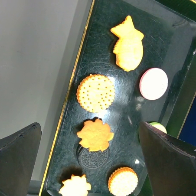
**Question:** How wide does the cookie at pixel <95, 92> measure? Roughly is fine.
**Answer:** 0.05 meters

